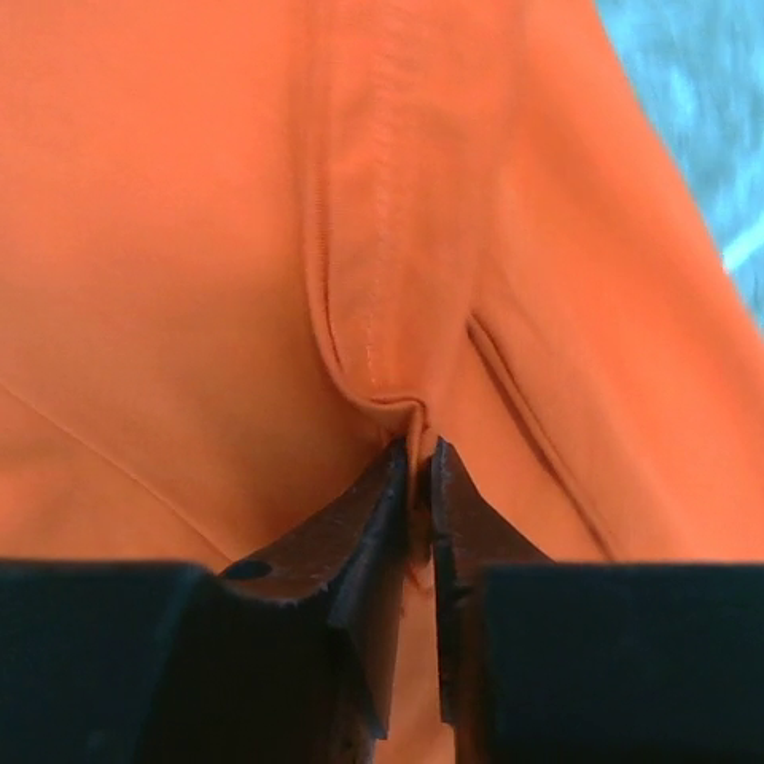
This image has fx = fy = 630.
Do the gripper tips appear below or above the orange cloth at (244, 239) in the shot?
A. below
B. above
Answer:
A.
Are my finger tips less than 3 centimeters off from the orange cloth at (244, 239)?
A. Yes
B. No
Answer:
B.
